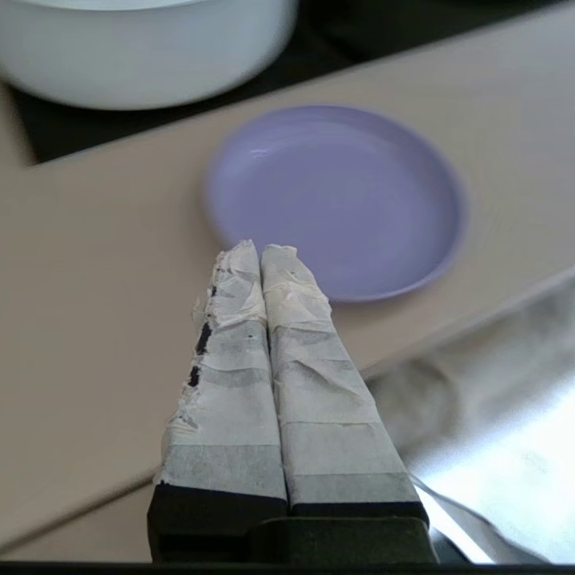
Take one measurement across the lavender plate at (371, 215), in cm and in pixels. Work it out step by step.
True size ≈ 20.1 cm
Opposite edges: (227, 139), (453, 258)
Size in pixels = √((453 − 227)² + (258 − 139)²) = 255 px
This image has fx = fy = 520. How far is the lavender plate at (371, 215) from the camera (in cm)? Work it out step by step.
Distance = focal length × true size / size in pixels = 520 × 20.1 / 255 = 41.0 cm
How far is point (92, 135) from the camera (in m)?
0.466
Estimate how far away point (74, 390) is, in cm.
34.0
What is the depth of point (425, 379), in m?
0.848
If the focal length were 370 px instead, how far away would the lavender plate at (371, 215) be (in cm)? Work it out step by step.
Distance = focal length × true size / size in pixels = 370 × 20.1 / 255 = 29.2 cm
